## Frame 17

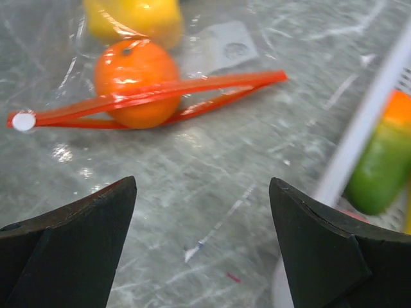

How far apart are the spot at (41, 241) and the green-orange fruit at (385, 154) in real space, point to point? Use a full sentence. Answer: The vector from the spot at (41, 241) to the green-orange fruit at (385, 154) has a length of 0.254 metres.
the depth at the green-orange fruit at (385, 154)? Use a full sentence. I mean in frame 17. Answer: The camera is separated from the green-orange fruit at (385, 154) by 0.222 metres.
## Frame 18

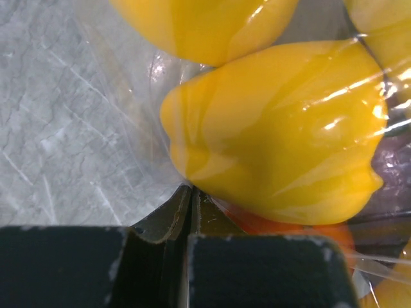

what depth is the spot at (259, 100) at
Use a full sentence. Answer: The estimated depth of the spot at (259, 100) from the camera is 0.099 metres.
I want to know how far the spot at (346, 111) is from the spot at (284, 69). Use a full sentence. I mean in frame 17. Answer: The distance of the spot at (346, 111) from the spot at (284, 69) is about 0.087 metres.
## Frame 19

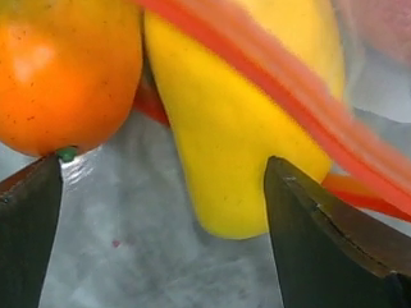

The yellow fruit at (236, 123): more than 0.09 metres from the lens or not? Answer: Yes
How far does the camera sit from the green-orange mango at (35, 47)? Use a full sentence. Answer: In camera coordinates, the green-orange mango at (35, 47) has a depth of 0.130 metres.
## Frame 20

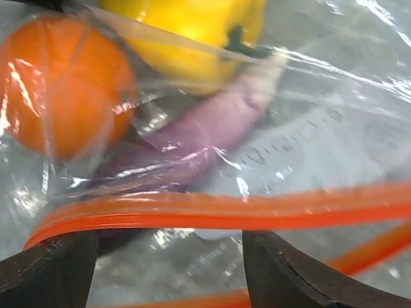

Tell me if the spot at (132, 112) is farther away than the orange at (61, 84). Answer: Yes
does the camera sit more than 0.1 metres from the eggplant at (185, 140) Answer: Yes
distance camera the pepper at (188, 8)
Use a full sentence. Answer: Along the camera's viewing axis, the pepper at (188, 8) is 0.190 metres out.
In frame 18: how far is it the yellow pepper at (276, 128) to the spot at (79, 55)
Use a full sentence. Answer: Between the yellow pepper at (276, 128) and the spot at (79, 55), the distance is 0.119 metres.
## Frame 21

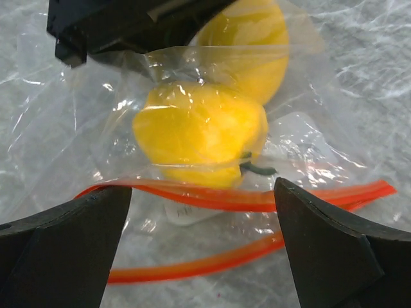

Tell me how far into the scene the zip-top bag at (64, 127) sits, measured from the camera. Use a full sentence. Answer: The z-distance from the camera to the zip-top bag at (64, 127) is 0.219 metres.
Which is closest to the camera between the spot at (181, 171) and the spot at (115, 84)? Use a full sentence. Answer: Out of the spot at (181, 171) and the spot at (115, 84), closest to the camera is the spot at (181, 171).
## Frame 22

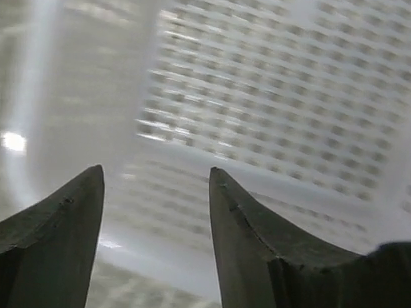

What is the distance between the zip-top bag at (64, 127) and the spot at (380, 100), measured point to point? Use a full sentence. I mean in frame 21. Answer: Taking depth into account, the zip-top bag at (64, 127) and the spot at (380, 100) are 0.274 metres apart.
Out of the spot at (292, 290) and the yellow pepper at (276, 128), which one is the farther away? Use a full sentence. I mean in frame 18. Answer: Comparing the yellow pepper at (276, 128) and the spot at (292, 290), the more distant object is the yellow pepper at (276, 128).
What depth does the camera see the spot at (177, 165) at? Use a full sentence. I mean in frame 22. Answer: The depth of the spot at (177, 165) is 0.295 metres.
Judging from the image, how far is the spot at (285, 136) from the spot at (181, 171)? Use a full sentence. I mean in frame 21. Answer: The distance separating the spot at (285, 136) and the spot at (181, 171) is roughly 0.101 metres.
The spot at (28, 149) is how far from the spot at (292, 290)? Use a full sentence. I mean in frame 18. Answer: Measured point to point, the spot at (292, 290) and the spot at (28, 149) are 0.198 metres apart.
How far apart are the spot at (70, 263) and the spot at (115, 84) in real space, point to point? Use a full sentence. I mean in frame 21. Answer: The real-world distance between the spot at (70, 263) and the spot at (115, 84) is approximately 0.172 metres.
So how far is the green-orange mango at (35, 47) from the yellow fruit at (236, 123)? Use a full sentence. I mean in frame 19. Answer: The Euclidean distance from the green-orange mango at (35, 47) to the yellow fruit at (236, 123) measures 0.060 metres.
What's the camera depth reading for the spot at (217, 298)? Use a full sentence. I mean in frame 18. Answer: The spot at (217, 298) has a depth from the camera of 0.029 metres.
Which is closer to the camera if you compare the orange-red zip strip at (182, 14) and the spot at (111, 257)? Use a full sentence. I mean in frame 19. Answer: Out of the orange-red zip strip at (182, 14) and the spot at (111, 257), closest to the camera is the orange-red zip strip at (182, 14).
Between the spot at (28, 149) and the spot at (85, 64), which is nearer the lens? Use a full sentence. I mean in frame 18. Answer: Looking at the spot at (85, 64) and the spot at (28, 149), the camera sits closer to the spot at (85, 64).
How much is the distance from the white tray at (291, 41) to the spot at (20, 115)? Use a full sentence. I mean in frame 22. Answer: The Euclidean distance from the white tray at (291, 41) to the spot at (20, 115) measures 0.211 metres.
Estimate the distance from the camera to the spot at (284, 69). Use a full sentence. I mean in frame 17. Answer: The photo places the spot at (284, 69) at a depth of 0.286 metres.
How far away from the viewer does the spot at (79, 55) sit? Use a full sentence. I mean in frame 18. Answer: The distance from the camera to the spot at (79, 55) is 0.143 metres.
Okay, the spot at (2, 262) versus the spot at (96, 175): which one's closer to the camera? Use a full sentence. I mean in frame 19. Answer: Weighing the spot at (2, 262) against the spot at (96, 175) for camera distance, the nearer is the spot at (2, 262).
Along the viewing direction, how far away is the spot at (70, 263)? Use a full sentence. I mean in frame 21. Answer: From where the picture was taken, the spot at (70, 263) is about 0.087 metres away.
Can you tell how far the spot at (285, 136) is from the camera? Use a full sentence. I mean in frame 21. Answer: Measured from the camera, the spot at (285, 136) is 0.211 metres away.
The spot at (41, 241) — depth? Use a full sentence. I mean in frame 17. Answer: The spot at (41, 241) has a depth from the camera of 0.069 metres.
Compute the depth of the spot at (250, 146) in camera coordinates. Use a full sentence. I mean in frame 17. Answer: From the lens, the spot at (250, 146) is about 0.270 metres away.
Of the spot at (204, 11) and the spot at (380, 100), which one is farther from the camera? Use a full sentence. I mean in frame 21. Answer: Comparing how far the spot at (380, 100) and the spot at (204, 11) are from the camera, the farther is the spot at (380, 100).
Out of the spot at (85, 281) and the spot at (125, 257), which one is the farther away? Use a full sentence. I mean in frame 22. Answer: Of the spot at (85, 281) and the spot at (125, 257), the one sitting further away is the spot at (125, 257).
